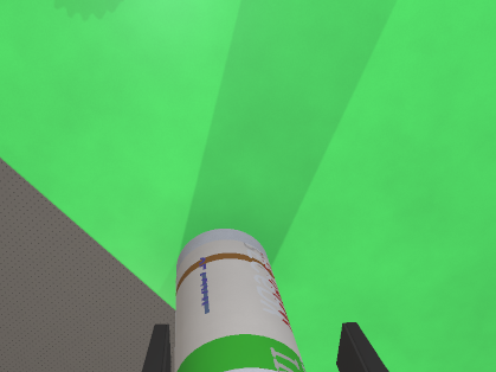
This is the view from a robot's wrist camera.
[INFO] side shift to align with the bottle: Left by 0.4 cm.
[INFO] sideways and up-down fingertip shift to the surface at <29, 82>: Left by 11.9 cm, up by 7.7 cm.
[INFO] the bottle along-axis distance ahead of gripper: 2.6 cm.
[INFO] closer_to_gripper the surface at <249, 63> vs the surface at <494, 270>: The surface at <249, 63>.
[INFO] the surface at <29, 82> forward offset from the gripper tips along the gripper's axis: 12.7 cm.
